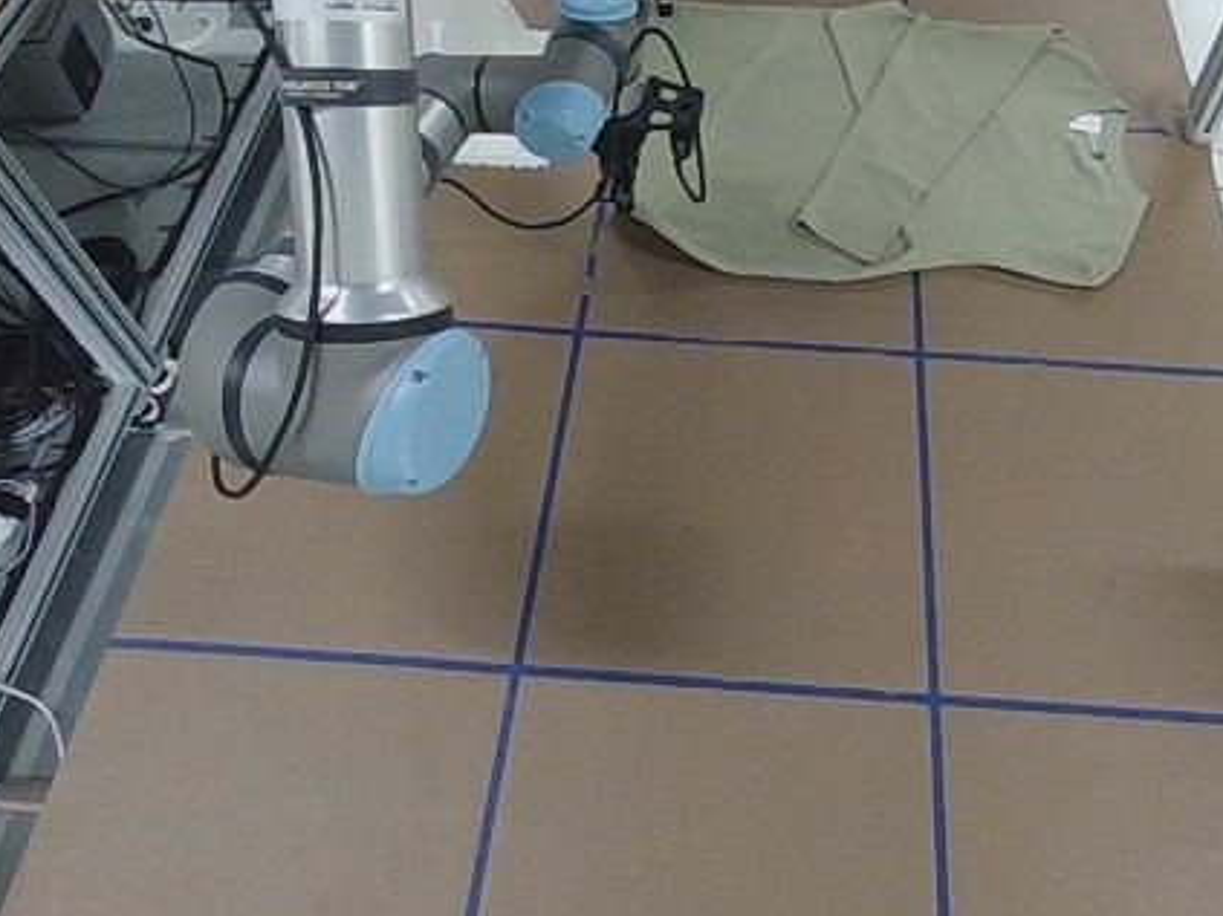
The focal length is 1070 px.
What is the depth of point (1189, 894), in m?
0.912
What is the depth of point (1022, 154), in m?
1.423
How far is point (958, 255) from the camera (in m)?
1.311
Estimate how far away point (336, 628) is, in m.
1.046
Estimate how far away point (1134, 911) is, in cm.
90.4
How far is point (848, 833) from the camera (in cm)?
93.9
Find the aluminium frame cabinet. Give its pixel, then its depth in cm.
(15, 304), 207.9 cm
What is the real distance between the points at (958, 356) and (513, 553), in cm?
54.6
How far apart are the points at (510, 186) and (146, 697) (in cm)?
72.3
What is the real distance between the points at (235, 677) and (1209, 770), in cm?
91.2
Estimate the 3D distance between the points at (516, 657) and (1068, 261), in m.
0.784
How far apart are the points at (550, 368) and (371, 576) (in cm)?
30.2
